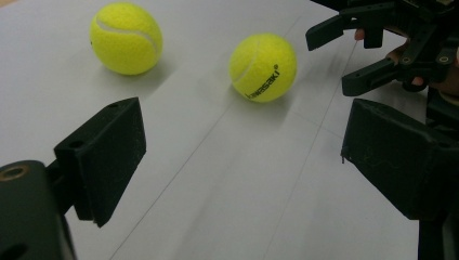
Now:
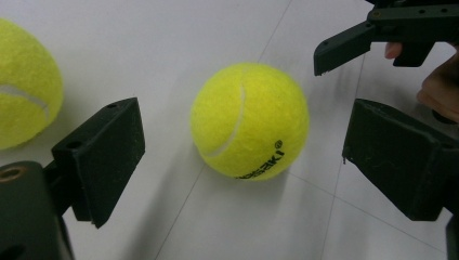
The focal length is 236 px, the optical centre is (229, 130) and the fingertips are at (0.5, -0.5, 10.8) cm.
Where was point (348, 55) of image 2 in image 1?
[329, 37]
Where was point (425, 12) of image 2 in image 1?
[371, 7]
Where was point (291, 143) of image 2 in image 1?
[283, 68]
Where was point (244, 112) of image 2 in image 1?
[258, 49]
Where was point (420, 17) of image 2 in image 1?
[369, 10]
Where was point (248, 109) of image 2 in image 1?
[259, 48]
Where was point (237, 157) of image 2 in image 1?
[253, 74]
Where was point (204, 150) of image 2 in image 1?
[235, 76]
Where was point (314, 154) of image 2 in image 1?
[308, 102]
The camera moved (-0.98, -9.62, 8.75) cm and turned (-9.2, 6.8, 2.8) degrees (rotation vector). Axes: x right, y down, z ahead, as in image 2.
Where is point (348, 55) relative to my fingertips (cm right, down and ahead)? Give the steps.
In image 1: (329, 37)
Lens distortion: small
With the camera's turn undone = (329, 37) rotated by (9.2, -6.8, -2.8) degrees = (298, -9)
Disparity in y = -9 - 55 = -64 px
Pixels from centre = -9 - 130 = -139 px
Depth = (focal length * move down - pixels from centre * move ahead) / disparity = (236 * (-9.62) - (-139) * 8.75) / (-64) = (-2270.32 - (-1216.25)) / (-64) = -1054.07 / (-64) = 16.5 cm
Right of the camera = (x - centre x) * depth / focal length = (348 - 229) * 16.5 / 236 = 8.3 cm
Down from the camera = (y - centre y) * depth / focal length = (55 - 130) * 16.5 / 236 = -5.2 cm
From the fingertips = (right, down, depth) - fingertips = (8.3, -5.2, 16.5) - (0.5, -0.5, 10.8) = (7.8, -4.7, 5.7) cm
Between the fingers? no
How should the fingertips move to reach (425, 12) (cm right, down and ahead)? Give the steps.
In image 1: (371, 7)
Lens distortion: small
With the camera's turn undone = (371, 7) rotated by (9.2, -6.8, -2.8) degrees = (340, -43)
Disparity in x = 340 - 425 = -85 px
Pixels from centre = 340 - 229 = 111 px
Depth = (focal length * move right - pixels from centre * move ahead) / disparity = (236 * (-0.98) - 111 * 8.75) / (-85) = (-231.28 - 971.25) / (-85) = -1202.53 / (-85) = 14.1 cm
Right of the camera ~ 11.9 cm
Down from the camera ~ -7.1 cm
From the fingertips = (right, down, depth) - fingertips = (11.9, -7.1, 14.1) - (0.5, -0.5, 10.8) = (11.4, -6.6, 3.3) cm
Between the fingers? no
